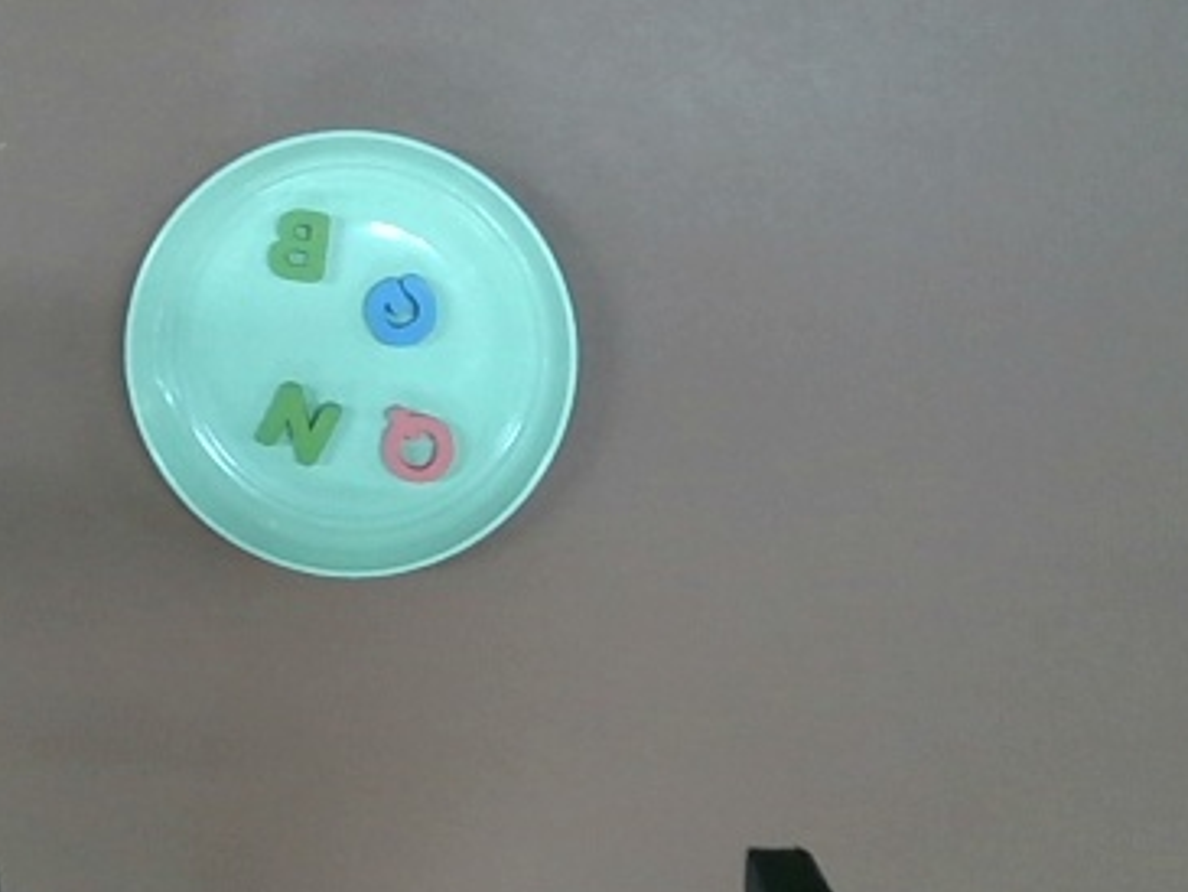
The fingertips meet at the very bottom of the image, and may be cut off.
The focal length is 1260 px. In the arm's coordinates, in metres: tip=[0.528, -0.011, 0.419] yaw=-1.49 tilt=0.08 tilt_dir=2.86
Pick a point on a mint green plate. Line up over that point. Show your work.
Mint green plate: pixel (353, 343)
Spot straight below the gripper: (447, 375)
Error right in the picture ~ -0.043 m
Error up in the picture ~ 0.015 m
Picture right, in the arm's axes = (cos(yaw), sin(yaw)) = (cos(-1.49), sin(-1.49)) = (0.081, -0.997)
Picture up, in the arm's axes = (-sin(yaw), cos(yaw)) = (0.997, 0.081)
Move = error right * picture right + error up * picture up = -0.043 * (0.081, -0.997) + 0.015 * (0.997, 0.081) = (0.011, 0.044) m
Target = tip + move = (0.528, -0.011) + (0.011, 0.044) = (0.539, 0.033) m
Distance to move = sqrt(0.011**2 + 0.044**2) = 0.045 m
Lined up already (within 0.02 m)? 0.045 >= 0.02, so no
